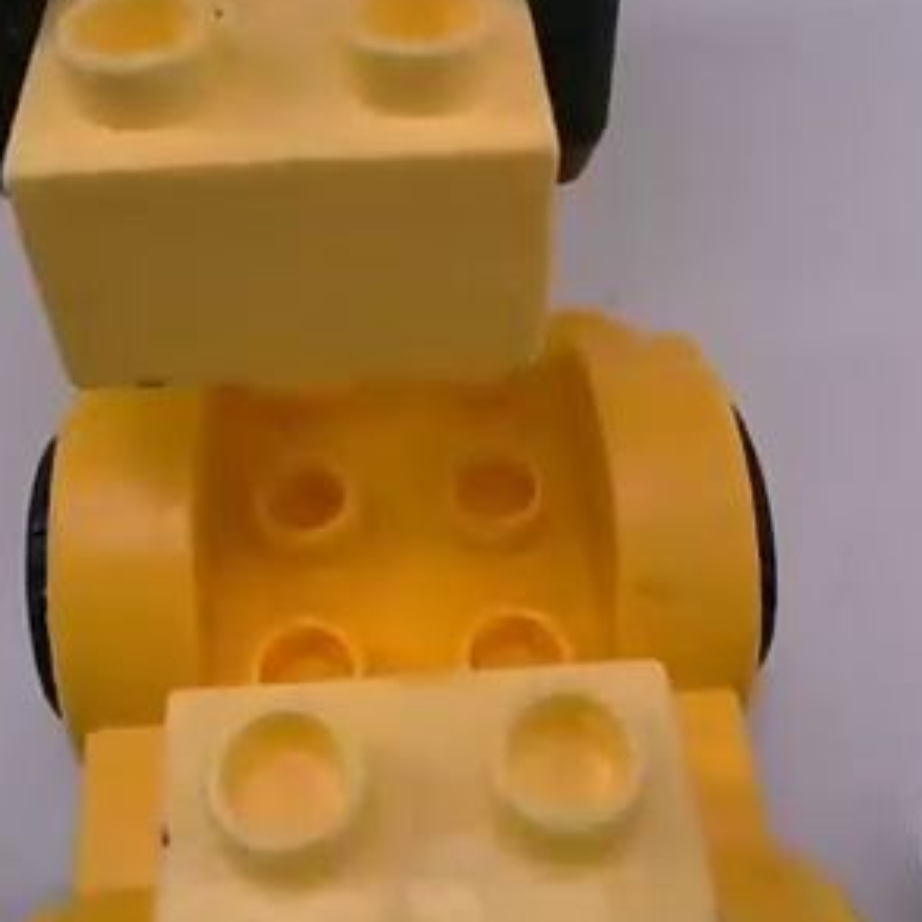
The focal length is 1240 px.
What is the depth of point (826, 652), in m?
0.120
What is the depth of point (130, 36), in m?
0.080
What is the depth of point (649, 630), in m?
0.094
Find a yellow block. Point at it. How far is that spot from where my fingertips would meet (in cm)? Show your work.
Where the fingertips would meet: pixel (412, 797), depth ~ 9.5 cm
Yellow block: pixel (549, 511), depth ~ 10.3 cm
Ahead = object depth - fingertip depth = 10.3 - 9.5 = 0.8 cm
Right of the fingertips ~ 1.1 cm
Down from the fingertips ~ -2.1 cm
Total distance = sqrt(ahead**2 + right**2 + down**2) = sqrt(0.8**2 + 1.1**2 + (-2.1)**2) = 2.5 cm
